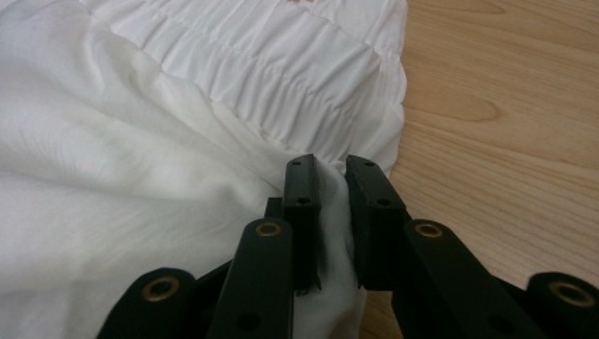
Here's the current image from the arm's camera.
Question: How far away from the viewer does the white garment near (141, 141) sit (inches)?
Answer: 4.6

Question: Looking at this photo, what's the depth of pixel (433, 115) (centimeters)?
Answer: 12.7

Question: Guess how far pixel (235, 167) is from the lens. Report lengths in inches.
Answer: 4.3

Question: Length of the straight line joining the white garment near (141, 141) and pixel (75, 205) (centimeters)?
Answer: 3.2

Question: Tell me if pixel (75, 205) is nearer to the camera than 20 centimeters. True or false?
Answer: true

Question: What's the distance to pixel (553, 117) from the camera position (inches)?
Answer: 4.8

